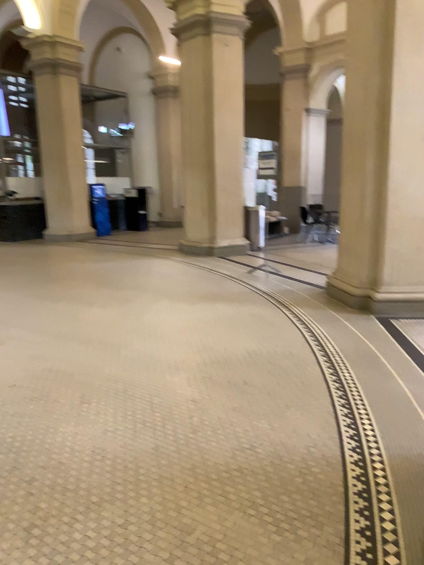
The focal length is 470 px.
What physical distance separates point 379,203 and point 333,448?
9.97 feet

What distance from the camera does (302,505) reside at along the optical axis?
205 cm

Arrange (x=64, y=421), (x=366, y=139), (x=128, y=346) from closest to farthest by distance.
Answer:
(x=64, y=421) < (x=128, y=346) < (x=366, y=139)

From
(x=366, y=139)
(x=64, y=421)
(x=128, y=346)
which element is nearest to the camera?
(x=64, y=421)

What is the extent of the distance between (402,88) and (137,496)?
430 centimetres

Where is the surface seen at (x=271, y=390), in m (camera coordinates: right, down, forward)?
(0.39, 0.74, 3.16)

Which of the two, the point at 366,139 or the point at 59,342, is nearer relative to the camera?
the point at 59,342

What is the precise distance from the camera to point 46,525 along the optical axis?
6.45 ft

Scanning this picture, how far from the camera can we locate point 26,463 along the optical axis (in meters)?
2.39

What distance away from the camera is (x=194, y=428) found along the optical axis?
2.71 m

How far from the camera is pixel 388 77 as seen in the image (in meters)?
4.54

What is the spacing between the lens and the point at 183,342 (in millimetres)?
4121

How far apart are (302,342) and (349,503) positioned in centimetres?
207

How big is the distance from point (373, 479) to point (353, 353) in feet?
5.46

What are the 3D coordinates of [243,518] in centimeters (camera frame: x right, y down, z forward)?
(13, 100, 198)

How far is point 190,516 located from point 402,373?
2044mm

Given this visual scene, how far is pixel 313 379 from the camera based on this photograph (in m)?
3.32

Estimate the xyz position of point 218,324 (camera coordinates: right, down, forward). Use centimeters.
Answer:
(6, 42, 458)

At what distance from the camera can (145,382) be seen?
131 inches

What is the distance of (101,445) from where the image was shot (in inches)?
100.0

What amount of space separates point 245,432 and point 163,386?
82 centimetres

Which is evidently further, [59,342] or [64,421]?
[59,342]
